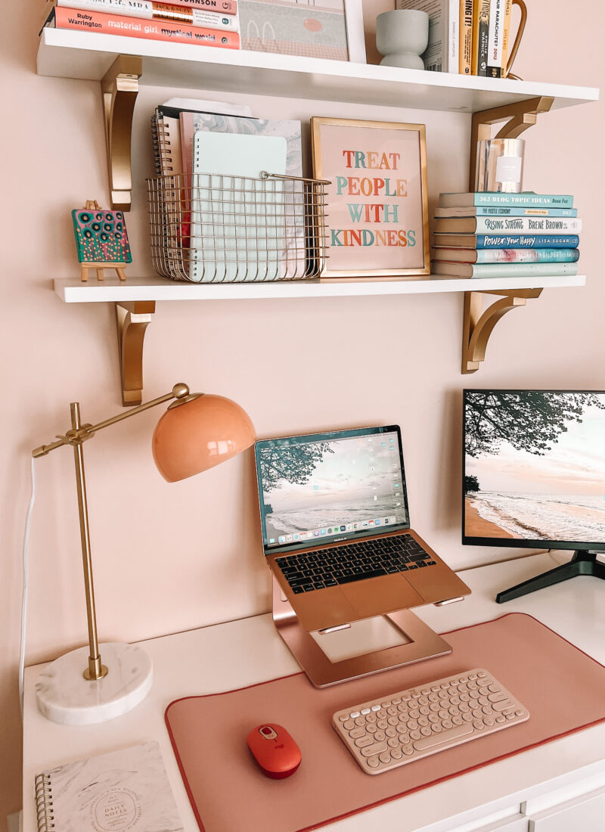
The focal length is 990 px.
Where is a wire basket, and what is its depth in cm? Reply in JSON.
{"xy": [237, 227], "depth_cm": 138.3}
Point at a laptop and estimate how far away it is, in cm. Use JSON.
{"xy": [345, 529], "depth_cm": 169.4}
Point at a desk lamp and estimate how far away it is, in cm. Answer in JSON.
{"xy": [175, 459], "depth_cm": 137.3}
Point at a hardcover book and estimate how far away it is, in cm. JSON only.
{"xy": [143, 27], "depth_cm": 124.6}
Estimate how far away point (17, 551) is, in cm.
150.8
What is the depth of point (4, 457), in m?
1.477
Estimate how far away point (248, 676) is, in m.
1.513
